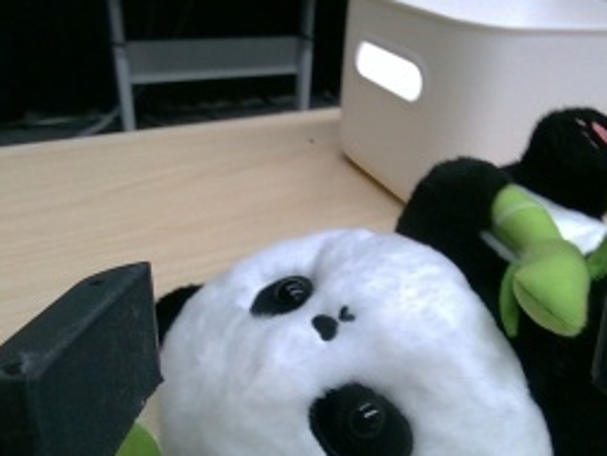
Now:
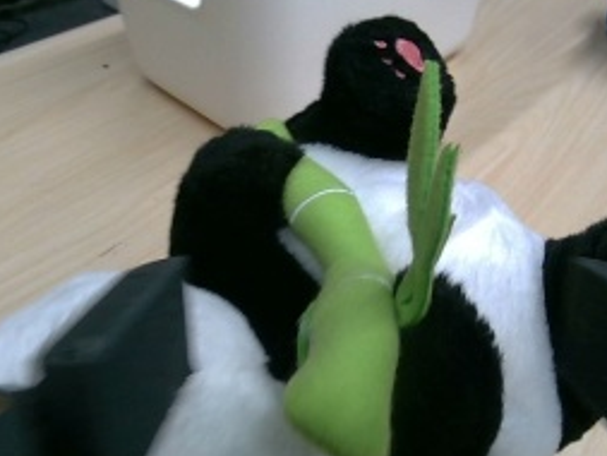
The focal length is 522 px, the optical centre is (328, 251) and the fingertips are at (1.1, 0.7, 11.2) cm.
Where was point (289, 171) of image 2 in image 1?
[500, 189]
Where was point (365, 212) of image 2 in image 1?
[556, 224]
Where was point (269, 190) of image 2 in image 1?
[486, 197]
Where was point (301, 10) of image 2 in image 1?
[501, 112]
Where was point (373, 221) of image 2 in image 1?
[562, 231]
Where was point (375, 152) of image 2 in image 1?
[562, 200]
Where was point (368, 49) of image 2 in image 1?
[571, 123]
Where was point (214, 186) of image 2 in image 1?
[448, 184]
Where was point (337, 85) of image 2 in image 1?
[542, 144]
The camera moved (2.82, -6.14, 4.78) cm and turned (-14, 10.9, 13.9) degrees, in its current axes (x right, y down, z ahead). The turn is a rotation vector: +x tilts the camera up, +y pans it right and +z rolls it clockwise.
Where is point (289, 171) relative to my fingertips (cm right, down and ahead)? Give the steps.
Same point in image 1: (500, 189)
Lens distortion: small
Corrected for the turn = (500, 189) rotated by (14, -10.9, -13.9) degrees = (368, 30)
Disparity in y = 30 − 171 = -141 px
Pixels from centre = 30 − 251 = -221 px
Depth = (focal length × move down − pixels from centre × move ahead) / disparity = (522 × (-6.14) − (-221) × 4.78) / (-141) = (-3205.08 − (-1056.38)) / (-141) = -2148.7 / (-141) = 15.2 cm
Right of the camera = (x − centre x) × depth / focal length = (289 − 328) × 15.2 / 522 = -1.1 cm
Down from the camera = (y − centre y) × depth / focal length = (171 − 251) × 15.2 / 522 = -2.3 cm
Offset = (right, down, depth) − fingertips = (-1.1, -2.3, 15.2) − (1.1, 0.7, 11.2) = (-2.2, -3.0, 4.0) cm
Between the fingers? no
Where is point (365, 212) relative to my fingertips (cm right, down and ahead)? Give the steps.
Same point in image 1: (556, 224)
Lens distortion: small
Corrected for the turn = (556, 224) rotated by (14, -10.9, -13.9) degrees = (427, 55)
Disparity in y = 55 − 212 = -157 px
Pixels from centre = 55 − 251 = -196 px
Depth = (focal length × move down − pixels from centre × move ahead) / disparity = (522 × (-6.14) − (-196) × 4.78) / (-157) = (-3205.08 − (-936.88)) / (-157) = -2268.2 / (-157) = 14.4 cm
Right of the camera = (x − centre x) × depth / focal length = (365 − 328) × 14.4 / 522 = 1.0 cm
Down from the camera = (y − centre y) × depth / focal length = (212 − 251) × 14.4 / 522 = -1.1 cm
Offset = (right, down, depth) − fingertips = (1.0, -1.1, 14.4) − (1.1, 0.7, 11.2) = (-0.1, -1.8, 3.2) cm
Between the fingers? no
